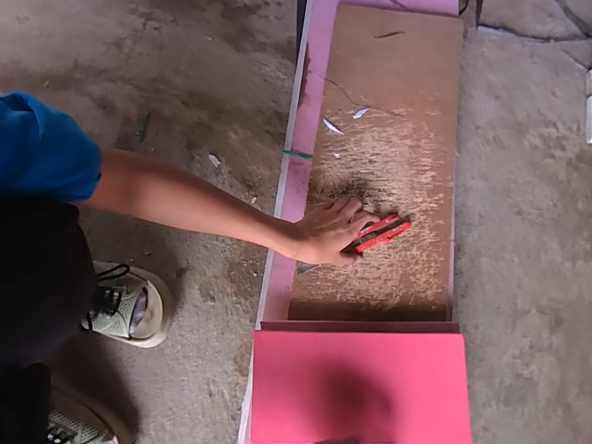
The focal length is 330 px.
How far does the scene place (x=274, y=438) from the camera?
41.1 cm

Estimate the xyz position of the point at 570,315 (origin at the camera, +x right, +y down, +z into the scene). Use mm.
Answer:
(450, 154, 555)

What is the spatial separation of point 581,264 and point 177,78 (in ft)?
2.59

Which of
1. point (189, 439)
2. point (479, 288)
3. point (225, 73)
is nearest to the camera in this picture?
point (189, 439)

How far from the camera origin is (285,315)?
47.5 cm

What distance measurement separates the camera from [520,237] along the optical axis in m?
0.58

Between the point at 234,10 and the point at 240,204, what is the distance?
1.685 feet

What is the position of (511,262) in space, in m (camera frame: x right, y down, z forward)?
(0.365, 0.068, 0.572)

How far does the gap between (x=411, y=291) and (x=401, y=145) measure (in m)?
0.23

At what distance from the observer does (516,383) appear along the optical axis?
524 millimetres

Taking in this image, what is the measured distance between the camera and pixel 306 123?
21.71 inches

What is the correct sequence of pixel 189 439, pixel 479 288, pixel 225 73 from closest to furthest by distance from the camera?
pixel 189 439
pixel 479 288
pixel 225 73

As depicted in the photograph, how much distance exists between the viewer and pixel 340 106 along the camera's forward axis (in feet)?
1.82

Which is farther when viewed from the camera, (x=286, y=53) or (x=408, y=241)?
(x=286, y=53)

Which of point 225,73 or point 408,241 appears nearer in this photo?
point 408,241

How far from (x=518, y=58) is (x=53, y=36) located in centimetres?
91.4

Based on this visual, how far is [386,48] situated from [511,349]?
539 mm

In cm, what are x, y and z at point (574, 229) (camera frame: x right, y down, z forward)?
(48.1, 1.4, 58.6)

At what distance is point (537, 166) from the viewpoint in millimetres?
614

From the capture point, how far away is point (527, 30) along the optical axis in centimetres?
67.7

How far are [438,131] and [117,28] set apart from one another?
637 millimetres

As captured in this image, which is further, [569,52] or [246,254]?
[569,52]

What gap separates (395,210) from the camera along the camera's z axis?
51.7 centimetres
